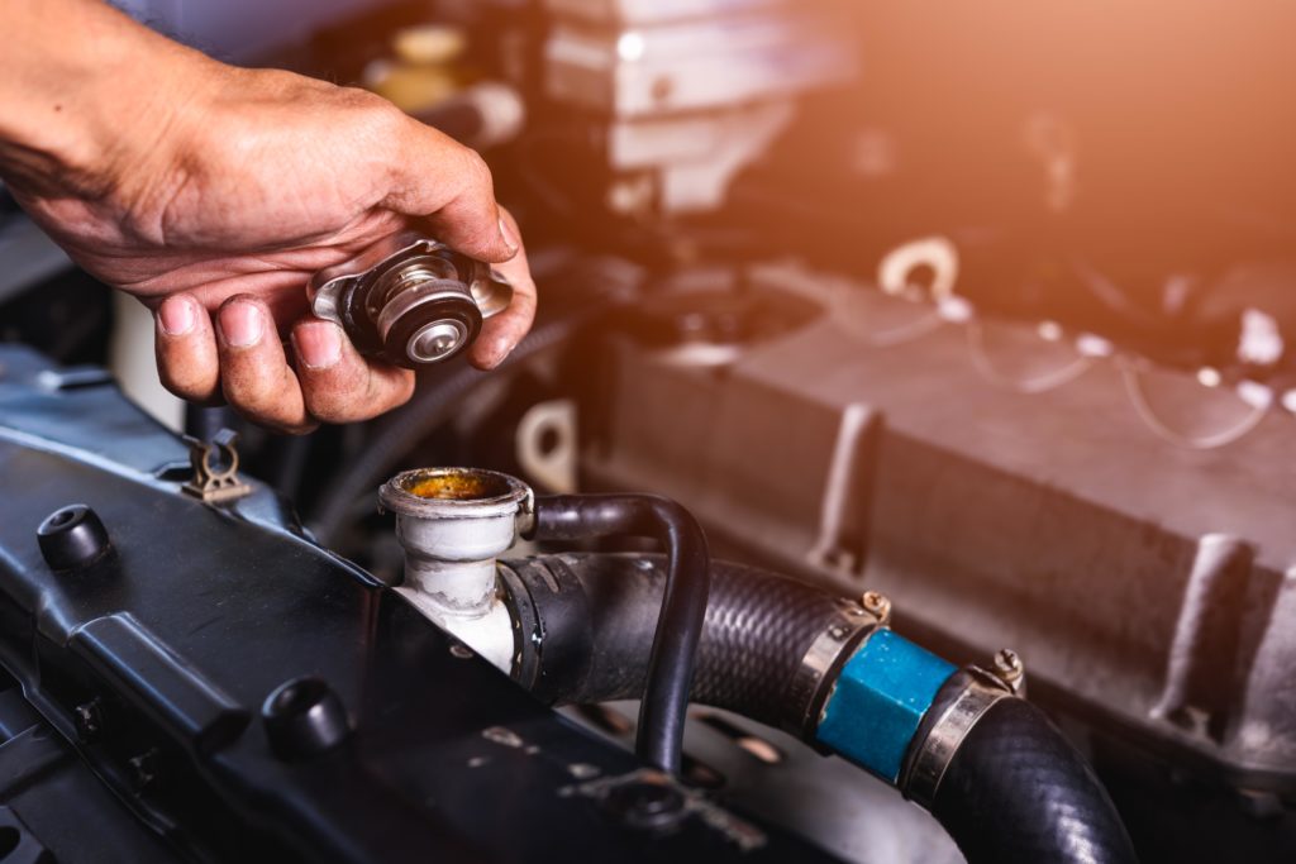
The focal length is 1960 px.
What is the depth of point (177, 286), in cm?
71.6
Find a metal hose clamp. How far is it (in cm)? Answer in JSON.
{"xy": [951, 735], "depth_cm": 60.2}
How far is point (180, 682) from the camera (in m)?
0.565
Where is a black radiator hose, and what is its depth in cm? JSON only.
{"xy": [625, 629], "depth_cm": 63.7}
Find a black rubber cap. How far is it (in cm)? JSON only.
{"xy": [305, 717], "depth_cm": 53.5}
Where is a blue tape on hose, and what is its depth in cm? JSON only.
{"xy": [881, 702], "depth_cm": 61.0}
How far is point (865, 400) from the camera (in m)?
0.845
